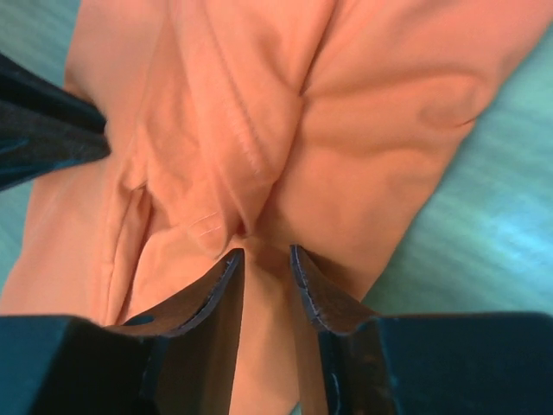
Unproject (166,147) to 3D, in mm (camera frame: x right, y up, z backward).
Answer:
(-52, 29, -158)

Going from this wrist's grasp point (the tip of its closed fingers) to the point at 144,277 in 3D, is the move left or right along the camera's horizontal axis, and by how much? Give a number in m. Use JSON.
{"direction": "left", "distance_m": 0.065}

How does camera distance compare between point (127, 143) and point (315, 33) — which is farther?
point (127, 143)

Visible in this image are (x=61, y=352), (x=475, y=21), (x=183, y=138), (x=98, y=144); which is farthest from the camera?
(x=98, y=144)

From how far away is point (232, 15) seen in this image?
0.136m

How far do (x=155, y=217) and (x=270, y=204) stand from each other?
70 millimetres

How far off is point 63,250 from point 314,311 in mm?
203

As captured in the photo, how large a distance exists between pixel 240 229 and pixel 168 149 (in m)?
0.051

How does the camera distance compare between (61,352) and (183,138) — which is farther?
(183,138)

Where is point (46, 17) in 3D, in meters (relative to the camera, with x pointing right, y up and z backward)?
(-0.143, 0.119, -0.209)

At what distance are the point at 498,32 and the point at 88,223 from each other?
0.720 ft

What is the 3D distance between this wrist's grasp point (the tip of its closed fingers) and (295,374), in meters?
0.056

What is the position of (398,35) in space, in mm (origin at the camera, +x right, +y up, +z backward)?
(41, 59, -114)

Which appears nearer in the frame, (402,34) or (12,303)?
(402,34)

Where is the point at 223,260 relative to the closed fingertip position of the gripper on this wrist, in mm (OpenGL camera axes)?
(-15, 1, 25)

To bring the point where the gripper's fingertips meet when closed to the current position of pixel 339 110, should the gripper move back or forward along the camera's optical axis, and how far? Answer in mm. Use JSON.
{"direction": "back", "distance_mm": 20}

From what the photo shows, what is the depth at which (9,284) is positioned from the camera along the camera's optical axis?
0.799 feet

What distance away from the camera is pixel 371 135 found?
0.409 ft

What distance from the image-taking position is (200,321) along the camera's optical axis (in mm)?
73

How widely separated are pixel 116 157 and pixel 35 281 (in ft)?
0.394

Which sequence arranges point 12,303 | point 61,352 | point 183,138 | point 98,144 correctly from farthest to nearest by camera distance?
point 12,303
point 98,144
point 183,138
point 61,352

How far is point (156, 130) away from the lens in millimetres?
158

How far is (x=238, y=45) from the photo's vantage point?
0.441 feet

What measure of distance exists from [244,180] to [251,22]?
0.205ft

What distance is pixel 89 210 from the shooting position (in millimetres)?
205

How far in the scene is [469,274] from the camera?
0.411ft

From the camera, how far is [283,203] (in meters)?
0.144
